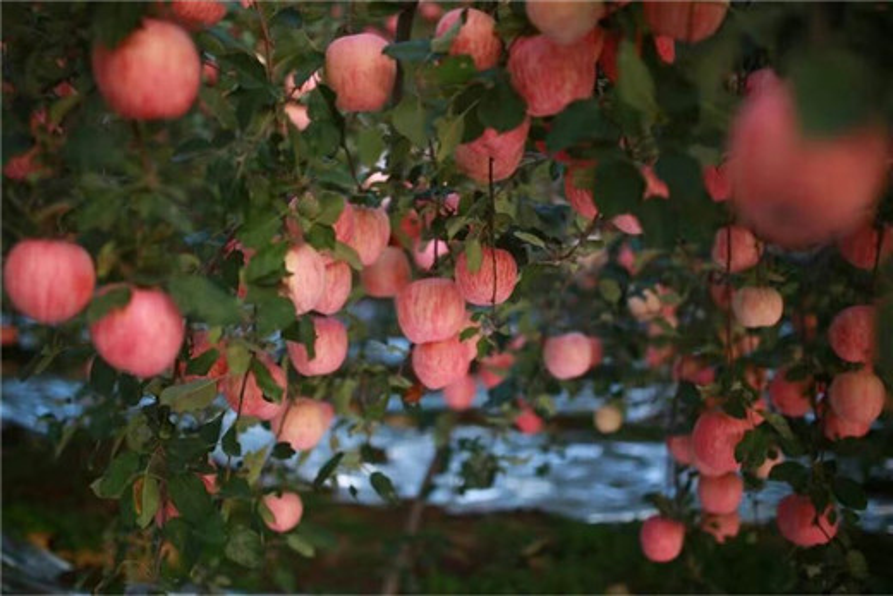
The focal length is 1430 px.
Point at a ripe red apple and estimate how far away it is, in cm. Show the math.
Pixel: (801, 172)
Opposite edges: (732, 131), (869, 213)
Span in the image = √((869 - 732)² + (213 - 131)²) = 160 px
Physical span ≈ 9.7 cm
Distance from the camera = focal length · physical span / span in the image = 1430 · 9.7 / 160 = 86.7 cm
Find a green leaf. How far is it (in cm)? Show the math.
Pixel: (205, 299)
Opposite edges: (169, 284), (241, 318)
Span in the image = √((241 - 169)² + (318 - 284)²) = 80 px
Physical span ≈ 6.0 cm
Distance from the camera = focal length · physical span / span in the image = 1430 · 6.0 / 80 = 107.2 cm
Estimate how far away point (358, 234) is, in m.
1.488
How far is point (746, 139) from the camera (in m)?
0.888
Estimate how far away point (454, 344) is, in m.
1.554
